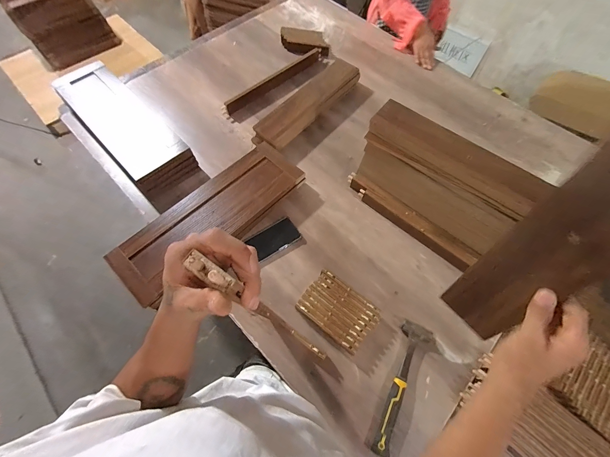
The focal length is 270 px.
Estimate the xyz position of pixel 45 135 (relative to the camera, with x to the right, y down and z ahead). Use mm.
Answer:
(-1784, -642, 1860)

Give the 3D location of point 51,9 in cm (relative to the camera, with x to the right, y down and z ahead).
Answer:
(-166.5, -143.7, 177.5)

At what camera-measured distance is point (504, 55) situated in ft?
6.329

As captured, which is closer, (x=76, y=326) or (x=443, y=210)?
(x=443, y=210)

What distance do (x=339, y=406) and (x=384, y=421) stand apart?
0.095 m

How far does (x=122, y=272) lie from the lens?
656 mm

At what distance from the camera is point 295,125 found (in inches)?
34.82

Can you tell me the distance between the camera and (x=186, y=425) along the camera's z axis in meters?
0.258

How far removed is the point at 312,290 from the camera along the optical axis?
2.193 ft

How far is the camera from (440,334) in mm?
661

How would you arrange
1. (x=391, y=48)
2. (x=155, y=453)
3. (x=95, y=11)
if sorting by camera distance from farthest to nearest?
(x=95, y=11), (x=391, y=48), (x=155, y=453)

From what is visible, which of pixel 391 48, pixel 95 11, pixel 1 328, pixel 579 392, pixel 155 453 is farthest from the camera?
pixel 95 11

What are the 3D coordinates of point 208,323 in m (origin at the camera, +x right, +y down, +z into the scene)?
(-0.512, 0.507, 1.436)

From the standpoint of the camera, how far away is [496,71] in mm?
2016

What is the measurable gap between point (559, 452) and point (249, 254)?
0.756 metres

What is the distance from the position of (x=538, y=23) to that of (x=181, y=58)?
7.017ft

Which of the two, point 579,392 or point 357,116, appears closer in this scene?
point 579,392

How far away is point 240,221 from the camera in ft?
2.373

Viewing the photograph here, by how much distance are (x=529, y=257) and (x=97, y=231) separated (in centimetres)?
204.5

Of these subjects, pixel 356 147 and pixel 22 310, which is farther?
pixel 22 310

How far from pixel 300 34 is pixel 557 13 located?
1.683 m

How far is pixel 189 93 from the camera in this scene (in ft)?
3.328

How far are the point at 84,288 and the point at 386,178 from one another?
176.7 centimetres
